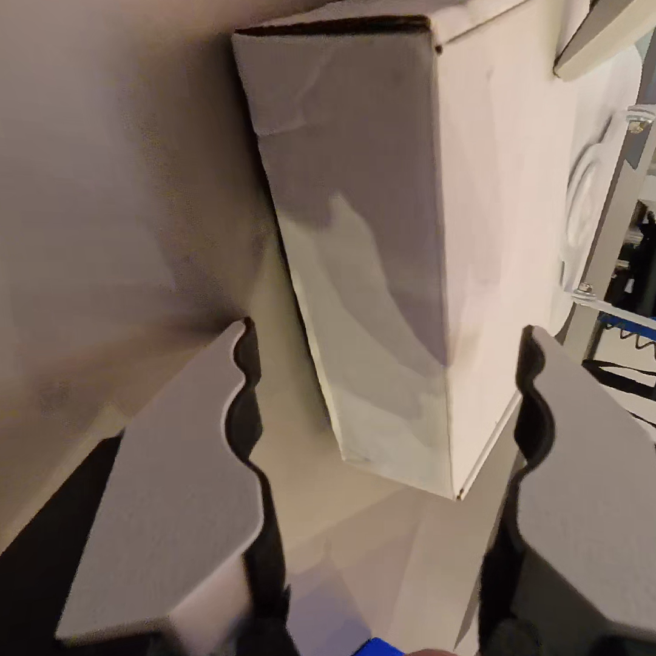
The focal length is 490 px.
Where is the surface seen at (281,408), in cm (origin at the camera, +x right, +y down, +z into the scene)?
(-1.5, 3.1, 18.0)

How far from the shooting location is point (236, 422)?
0.322ft

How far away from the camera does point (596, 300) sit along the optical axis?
1.242 ft

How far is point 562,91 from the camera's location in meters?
0.159

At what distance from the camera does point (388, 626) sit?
0.334 metres

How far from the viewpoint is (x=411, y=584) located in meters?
0.349

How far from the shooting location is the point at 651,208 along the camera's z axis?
3.509 m

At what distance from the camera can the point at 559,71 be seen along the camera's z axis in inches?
5.79

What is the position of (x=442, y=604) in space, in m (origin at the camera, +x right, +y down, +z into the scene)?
(0.111, 0.266, 0.432)

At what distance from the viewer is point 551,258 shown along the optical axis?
209mm

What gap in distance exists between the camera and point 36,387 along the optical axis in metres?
0.117

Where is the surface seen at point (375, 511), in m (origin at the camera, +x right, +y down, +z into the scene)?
(0.029, 0.104, 0.264)
